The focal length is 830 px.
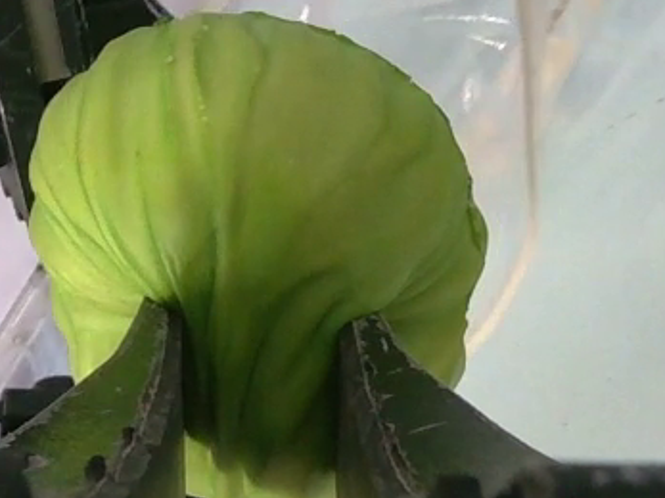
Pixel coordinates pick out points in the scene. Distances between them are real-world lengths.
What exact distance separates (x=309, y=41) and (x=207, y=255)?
0.122 feet

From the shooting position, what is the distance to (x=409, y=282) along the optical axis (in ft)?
0.39

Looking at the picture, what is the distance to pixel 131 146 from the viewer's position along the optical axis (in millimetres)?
112

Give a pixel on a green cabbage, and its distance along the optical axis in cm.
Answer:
[259, 171], 10.8 cm

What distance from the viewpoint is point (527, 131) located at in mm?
448

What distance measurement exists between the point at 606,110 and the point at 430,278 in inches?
13.11

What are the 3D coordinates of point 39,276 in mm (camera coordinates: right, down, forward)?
(-269, 25, 737)

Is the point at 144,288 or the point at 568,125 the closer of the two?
the point at 144,288

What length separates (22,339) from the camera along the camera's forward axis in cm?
73.0

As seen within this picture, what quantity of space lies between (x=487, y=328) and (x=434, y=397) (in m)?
0.34

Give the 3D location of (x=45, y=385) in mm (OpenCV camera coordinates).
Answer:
(-163, 77, 459)

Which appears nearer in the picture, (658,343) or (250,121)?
(250,121)

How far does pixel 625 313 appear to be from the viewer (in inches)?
15.21

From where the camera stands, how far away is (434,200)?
0.385 ft

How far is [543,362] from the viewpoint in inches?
16.00

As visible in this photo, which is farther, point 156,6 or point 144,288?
point 156,6

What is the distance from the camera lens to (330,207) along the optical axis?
110 mm
